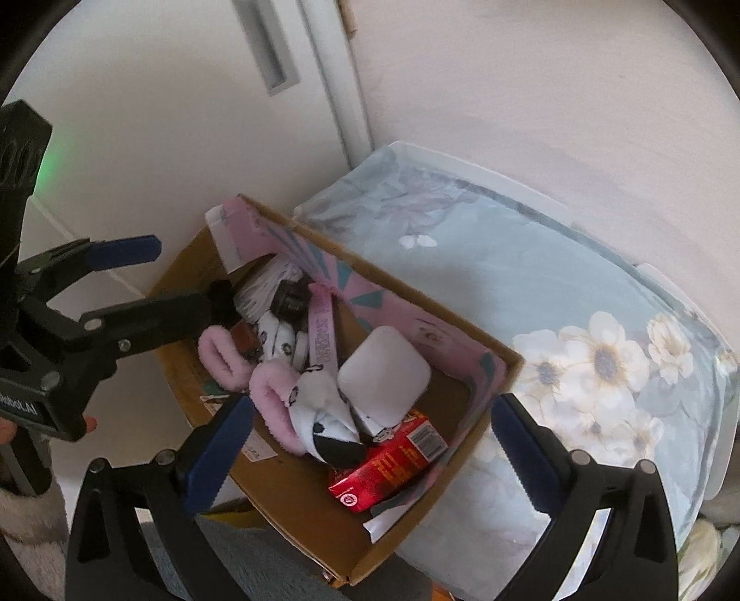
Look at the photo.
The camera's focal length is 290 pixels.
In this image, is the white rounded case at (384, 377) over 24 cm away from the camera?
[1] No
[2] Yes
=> 1
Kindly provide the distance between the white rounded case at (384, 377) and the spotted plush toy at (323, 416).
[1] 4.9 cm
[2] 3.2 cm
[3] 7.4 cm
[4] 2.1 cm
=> 1
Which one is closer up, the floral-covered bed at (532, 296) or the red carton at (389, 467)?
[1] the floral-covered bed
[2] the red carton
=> 2
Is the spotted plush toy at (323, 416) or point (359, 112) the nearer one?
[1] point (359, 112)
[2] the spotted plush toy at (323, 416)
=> 2
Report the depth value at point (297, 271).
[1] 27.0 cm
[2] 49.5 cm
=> 1
